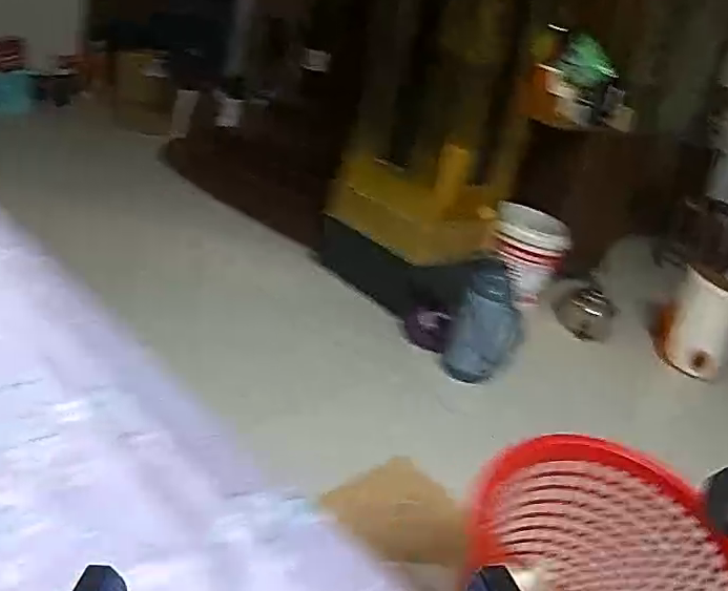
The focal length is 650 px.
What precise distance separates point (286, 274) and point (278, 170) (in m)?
0.63

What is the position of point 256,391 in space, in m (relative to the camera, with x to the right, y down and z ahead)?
(-0.279, 0.247, 1.654)

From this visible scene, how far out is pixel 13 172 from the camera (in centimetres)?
271.6

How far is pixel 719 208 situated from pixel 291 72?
2.59 metres

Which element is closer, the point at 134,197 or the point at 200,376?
the point at 200,376

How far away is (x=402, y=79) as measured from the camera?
2004 mm

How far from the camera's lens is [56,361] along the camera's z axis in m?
0.41

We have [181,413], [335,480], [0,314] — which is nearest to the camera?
[181,413]

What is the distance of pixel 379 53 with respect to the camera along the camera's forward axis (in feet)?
6.68

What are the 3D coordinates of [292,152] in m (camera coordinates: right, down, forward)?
(-0.302, -0.634, 2.793)

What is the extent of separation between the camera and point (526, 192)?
2.58 metres

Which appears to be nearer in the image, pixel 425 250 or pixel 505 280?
pixel 505 280

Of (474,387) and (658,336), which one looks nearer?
(474,387)

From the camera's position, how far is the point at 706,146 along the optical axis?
4.19 m

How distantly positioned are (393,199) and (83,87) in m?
3.04

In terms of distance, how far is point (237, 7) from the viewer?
286.6 centimetres

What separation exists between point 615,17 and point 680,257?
5.596 feet

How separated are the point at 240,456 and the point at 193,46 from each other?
3041mm

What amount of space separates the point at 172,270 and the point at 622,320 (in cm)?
188.0

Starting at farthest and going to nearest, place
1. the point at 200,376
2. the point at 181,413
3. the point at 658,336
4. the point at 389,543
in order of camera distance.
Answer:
the point at 658,336
the point at 200,376
the point at 389,543
the point at 181,413

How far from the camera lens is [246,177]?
109.14 inches

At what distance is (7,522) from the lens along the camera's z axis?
0.929ft

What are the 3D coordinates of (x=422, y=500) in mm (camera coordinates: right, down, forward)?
(57, 189, 579)
